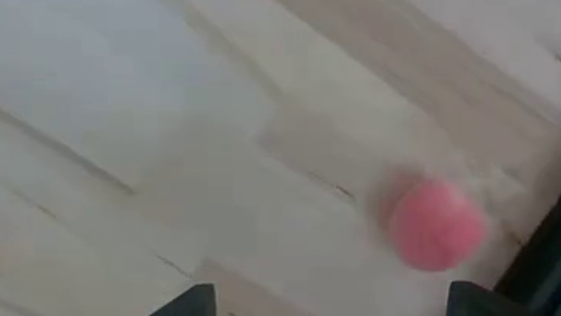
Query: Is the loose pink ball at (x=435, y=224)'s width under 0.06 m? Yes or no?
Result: Yes
